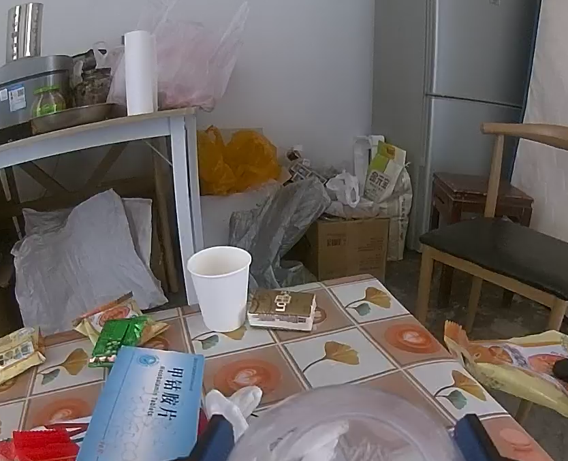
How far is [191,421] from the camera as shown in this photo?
0.24 metres

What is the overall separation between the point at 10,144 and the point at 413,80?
5.055 feet

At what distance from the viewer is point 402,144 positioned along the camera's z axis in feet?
5.99

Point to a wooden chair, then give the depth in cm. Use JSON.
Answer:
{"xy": [514, 251], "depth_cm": 87.5}

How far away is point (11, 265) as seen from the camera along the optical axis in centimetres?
114.7

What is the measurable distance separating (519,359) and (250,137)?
1722 mm

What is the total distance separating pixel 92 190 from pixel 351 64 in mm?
1381

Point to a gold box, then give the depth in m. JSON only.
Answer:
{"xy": [282, 310], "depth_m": 0.468}

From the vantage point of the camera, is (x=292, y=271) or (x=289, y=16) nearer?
(x=292, y=271)

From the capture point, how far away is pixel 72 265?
1.29 m

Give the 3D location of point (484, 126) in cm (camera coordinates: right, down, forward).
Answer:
(54.0, -31.4, 105.5)

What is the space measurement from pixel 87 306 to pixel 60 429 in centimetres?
121.3

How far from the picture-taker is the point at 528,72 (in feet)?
4.93

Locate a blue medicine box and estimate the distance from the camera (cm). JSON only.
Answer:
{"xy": [148, 415], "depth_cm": 23.2}

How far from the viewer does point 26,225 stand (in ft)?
4.25

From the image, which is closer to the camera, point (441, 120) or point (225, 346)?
point (225, 346)

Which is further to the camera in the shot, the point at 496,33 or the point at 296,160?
the point at 296,160

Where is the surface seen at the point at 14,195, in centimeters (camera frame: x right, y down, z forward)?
(-134.9, -25.1, 179.5)

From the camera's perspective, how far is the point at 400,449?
9.4 cm

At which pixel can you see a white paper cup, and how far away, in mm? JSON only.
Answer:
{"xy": [219, 286], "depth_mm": 446}

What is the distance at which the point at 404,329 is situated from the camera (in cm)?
46.4

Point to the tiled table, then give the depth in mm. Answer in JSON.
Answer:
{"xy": [338, 346], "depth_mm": 438}
